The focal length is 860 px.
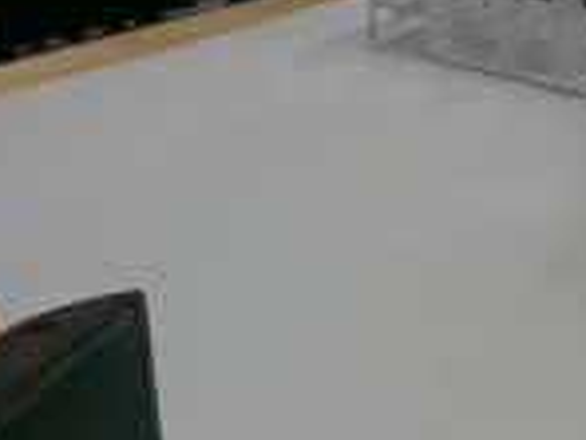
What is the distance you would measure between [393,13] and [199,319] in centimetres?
30.8

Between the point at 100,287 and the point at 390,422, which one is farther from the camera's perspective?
the point at 100,287

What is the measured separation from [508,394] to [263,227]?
13.7 cm

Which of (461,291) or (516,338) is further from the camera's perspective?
(461,291)

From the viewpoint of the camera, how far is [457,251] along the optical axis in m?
0.33

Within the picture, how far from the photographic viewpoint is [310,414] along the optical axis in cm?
25.4

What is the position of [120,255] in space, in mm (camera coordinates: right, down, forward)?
(-61, 14, 343)

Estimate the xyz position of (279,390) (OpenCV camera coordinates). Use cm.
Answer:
(-0.4, 5.2, 26.6)

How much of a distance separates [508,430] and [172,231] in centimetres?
16.8

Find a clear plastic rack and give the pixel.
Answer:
(516, 9)

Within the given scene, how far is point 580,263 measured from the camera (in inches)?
12.61

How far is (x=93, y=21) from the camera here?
2.66 meters

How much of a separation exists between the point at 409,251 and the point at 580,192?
0.10m

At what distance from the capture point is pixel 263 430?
25.0 cm

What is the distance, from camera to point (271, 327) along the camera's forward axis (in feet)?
0.97

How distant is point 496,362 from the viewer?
269mm

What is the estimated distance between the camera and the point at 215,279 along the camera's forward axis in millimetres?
325

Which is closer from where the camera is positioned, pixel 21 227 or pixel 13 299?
pixel 13 299
